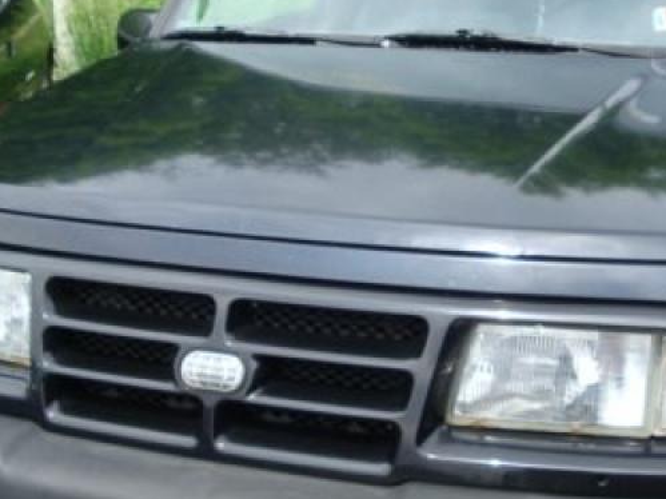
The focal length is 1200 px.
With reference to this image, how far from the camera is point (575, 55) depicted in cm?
279

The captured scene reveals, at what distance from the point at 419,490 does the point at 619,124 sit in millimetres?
884

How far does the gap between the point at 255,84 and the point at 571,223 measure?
1.00 m

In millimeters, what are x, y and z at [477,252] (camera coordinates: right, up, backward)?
(235, -6, -1943)

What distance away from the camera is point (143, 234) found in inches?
83.2

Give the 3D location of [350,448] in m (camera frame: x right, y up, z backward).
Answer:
(0.03, -0.34, -2.04)

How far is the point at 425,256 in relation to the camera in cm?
196

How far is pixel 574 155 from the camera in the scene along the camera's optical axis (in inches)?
87.8

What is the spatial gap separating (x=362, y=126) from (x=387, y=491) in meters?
0.79

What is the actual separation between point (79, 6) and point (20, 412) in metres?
5.43

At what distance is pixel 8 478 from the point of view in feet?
6.87

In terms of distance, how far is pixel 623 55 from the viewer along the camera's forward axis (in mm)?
2798

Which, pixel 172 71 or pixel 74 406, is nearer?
pixel 74 406

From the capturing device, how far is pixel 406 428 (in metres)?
1.96

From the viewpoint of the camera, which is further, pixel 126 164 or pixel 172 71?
pixel 172 71

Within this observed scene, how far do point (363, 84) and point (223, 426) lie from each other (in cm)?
93

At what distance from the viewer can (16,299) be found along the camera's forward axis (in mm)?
2233

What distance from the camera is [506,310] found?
192cm

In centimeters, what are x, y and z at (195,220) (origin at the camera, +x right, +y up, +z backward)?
(-24, 5, -210)

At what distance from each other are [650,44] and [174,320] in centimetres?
141

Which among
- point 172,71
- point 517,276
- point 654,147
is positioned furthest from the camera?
point 172,71

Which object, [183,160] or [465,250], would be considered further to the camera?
[183,160]

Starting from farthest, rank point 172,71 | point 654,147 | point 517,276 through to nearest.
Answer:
point 172,71 → point 654,147 → point 517,276
